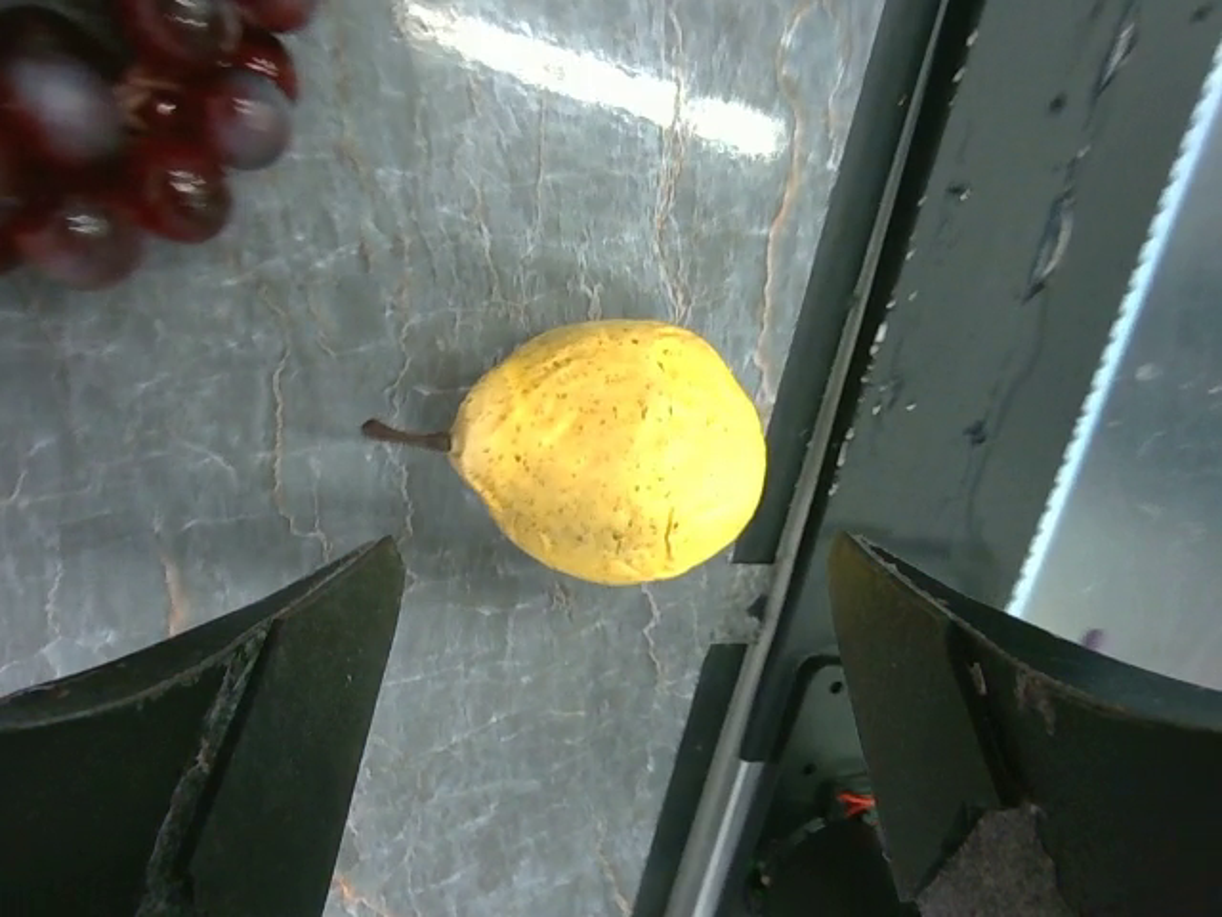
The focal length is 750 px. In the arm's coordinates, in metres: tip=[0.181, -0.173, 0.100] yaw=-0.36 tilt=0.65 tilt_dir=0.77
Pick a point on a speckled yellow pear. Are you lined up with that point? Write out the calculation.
Speckled yellow pear: pixel (608, 444)
Where the gripper would land if it went straight down: (574, 503)
Error right in the image: about 0.009 m
Error up in the image: about 0.014 m
Image right, in the arm's axes = (cos(yaw), sin(yaw)) = (cos(-0.36), sin(-0.36)) = (0.936, -0.352)
Image up, in the arm's axes = (-sin(yaw), cos(yaw)) = (0.352, 0.936)
Move = error right * image right + error up * image up = 0.009 * (0.936, -0.352) + 0.014 * (0.352, 0.936) = (0.013, 0.010) m
Target = tip + move = (0.181, -0.173) + (0.013, 0.010) = (0.194, -0.163) m
Length of the move = sqrt(0.013^2 + 0.010^2) = 0.016 m
Lined up (within 0.02 m)? 0.016 < 0.02, so yes
